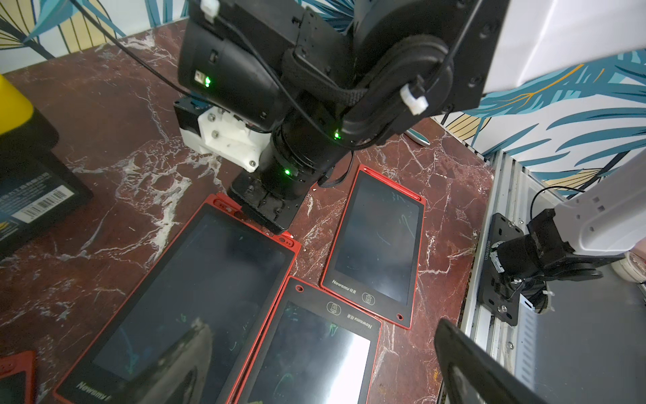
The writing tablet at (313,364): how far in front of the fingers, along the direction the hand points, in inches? 3.7 inches along the approach axis.
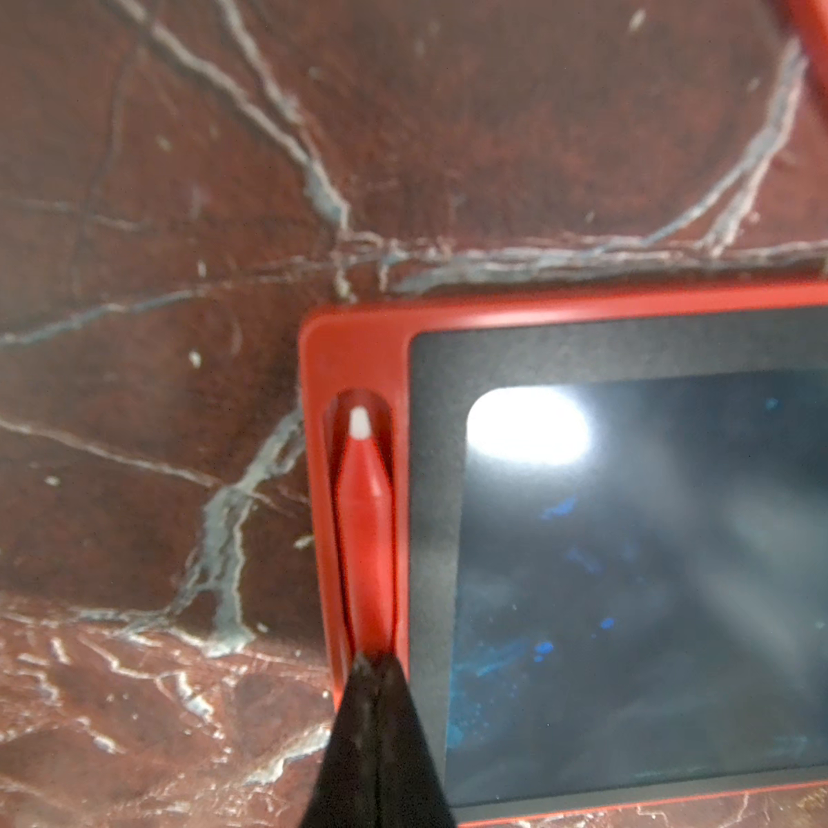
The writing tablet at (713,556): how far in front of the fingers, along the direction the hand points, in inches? 0.2 inches along the approach axis.
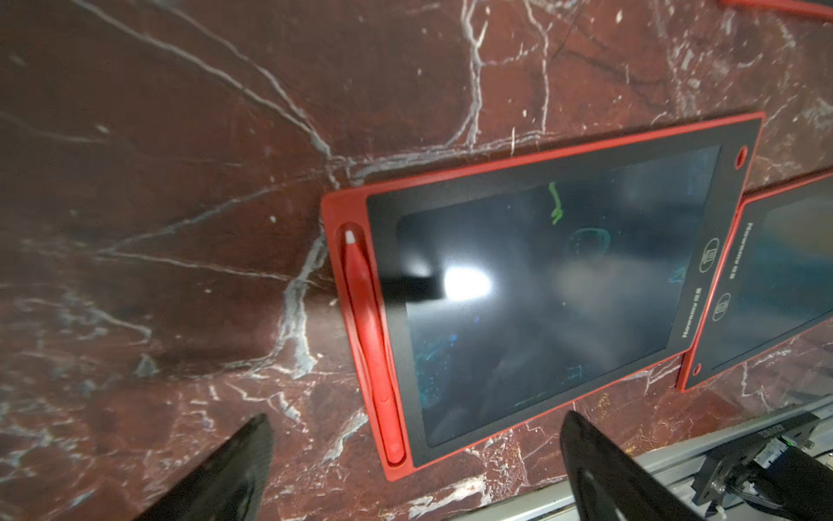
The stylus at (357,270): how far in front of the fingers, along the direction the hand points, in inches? 1.3 inches along the approach axis.
